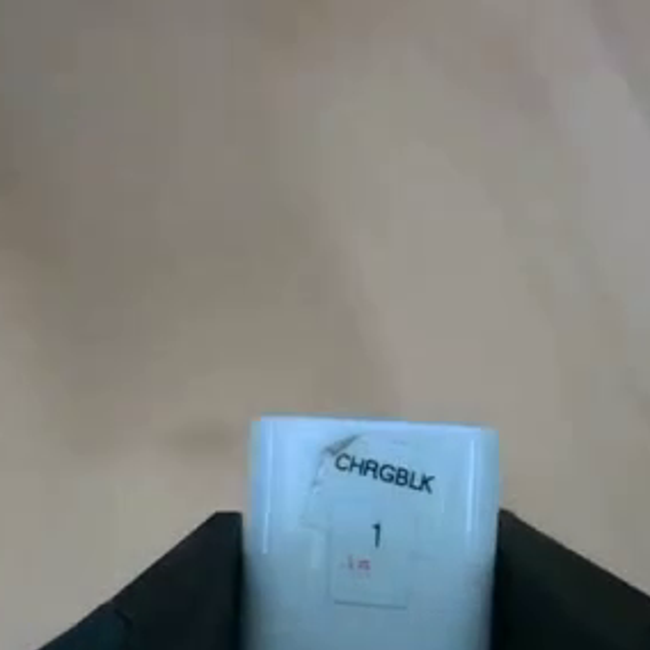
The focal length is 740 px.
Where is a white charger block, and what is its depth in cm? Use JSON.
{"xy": [376, 490], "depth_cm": 8.7}
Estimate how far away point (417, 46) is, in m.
0.221
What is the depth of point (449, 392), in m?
0.198
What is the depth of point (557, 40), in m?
0.214
